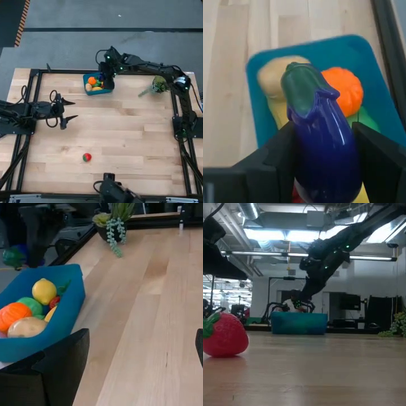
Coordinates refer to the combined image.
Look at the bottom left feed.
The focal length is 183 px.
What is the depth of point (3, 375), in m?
0.044
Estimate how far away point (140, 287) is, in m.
0.380
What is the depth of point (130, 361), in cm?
25.3
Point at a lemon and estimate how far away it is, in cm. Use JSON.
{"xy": [44, 291], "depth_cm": 33.7}
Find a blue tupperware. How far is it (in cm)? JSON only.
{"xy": [67, 299], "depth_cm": 29.3}
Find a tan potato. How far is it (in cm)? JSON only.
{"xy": [28, 327], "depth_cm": 24.2}
